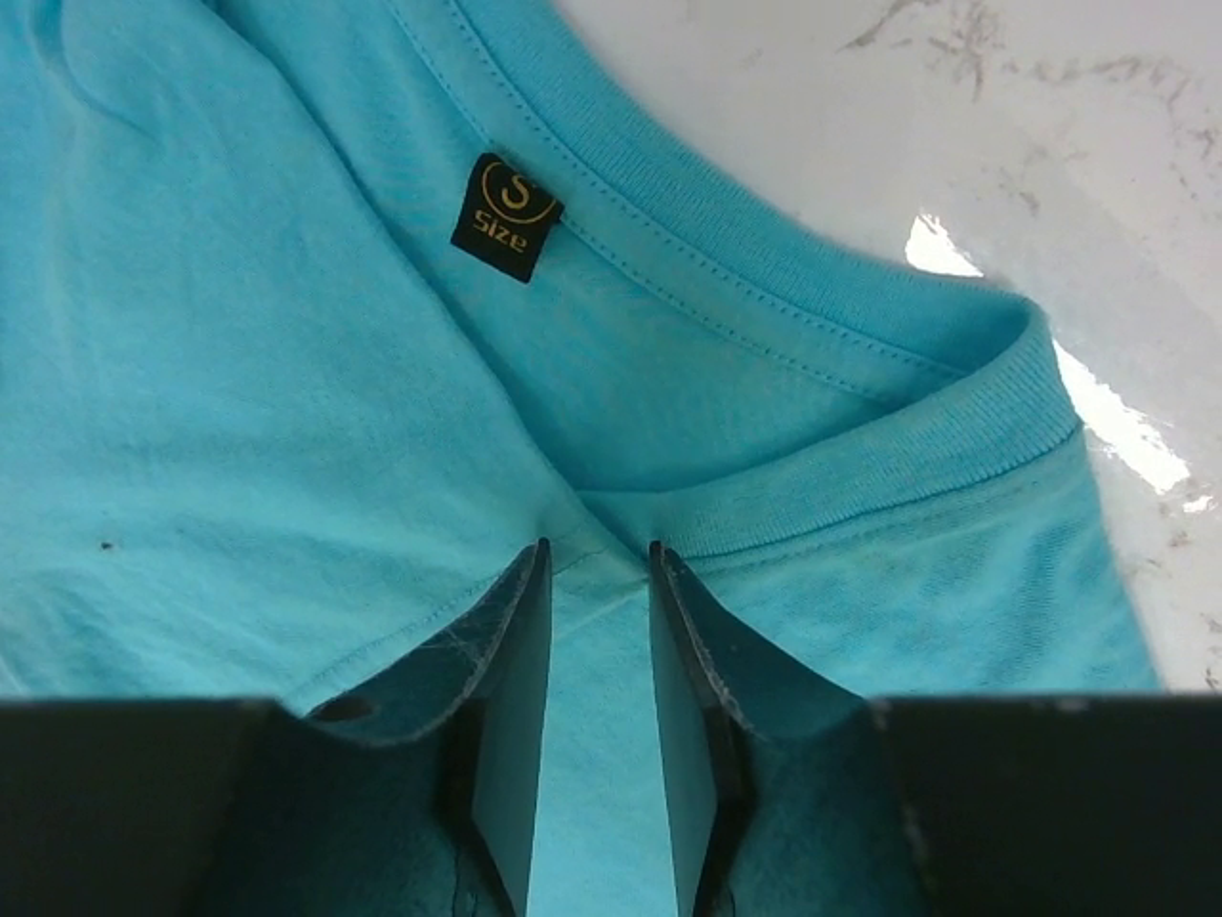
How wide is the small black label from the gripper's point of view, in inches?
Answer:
Approximately 0.6 inches.
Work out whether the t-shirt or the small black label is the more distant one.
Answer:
The t-shirt.
